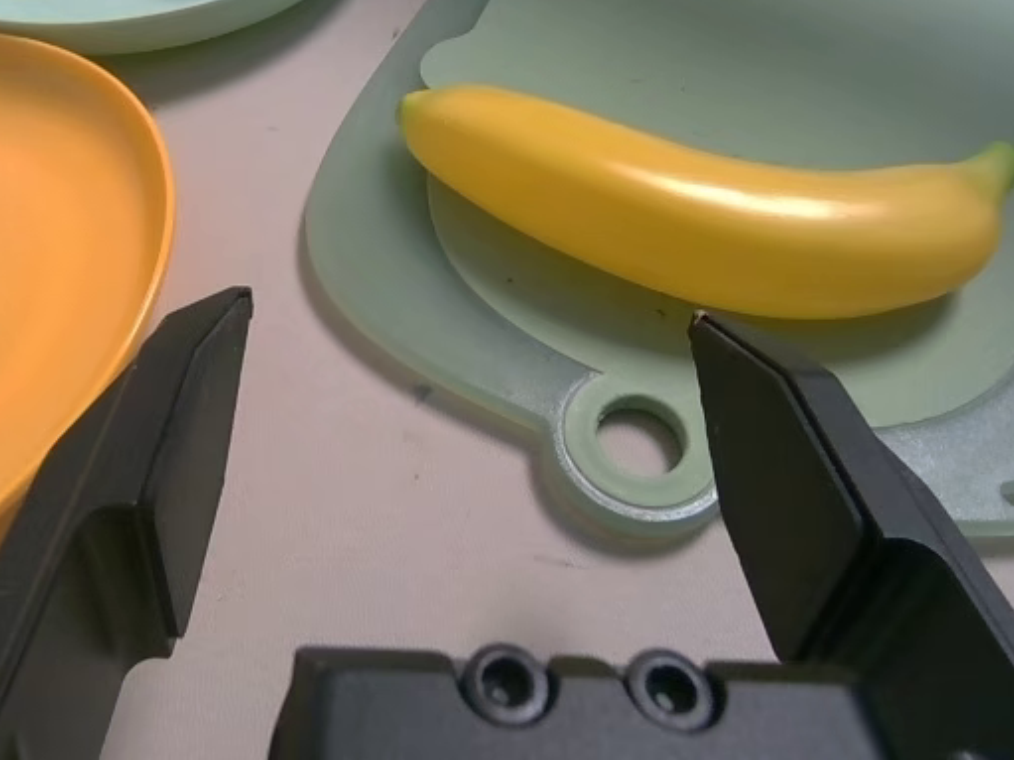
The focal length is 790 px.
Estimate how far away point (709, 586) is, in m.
0.154
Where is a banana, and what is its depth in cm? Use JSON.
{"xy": [703, 195], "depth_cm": 17.3}
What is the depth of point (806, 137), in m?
0.230
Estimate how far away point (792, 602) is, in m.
0.090
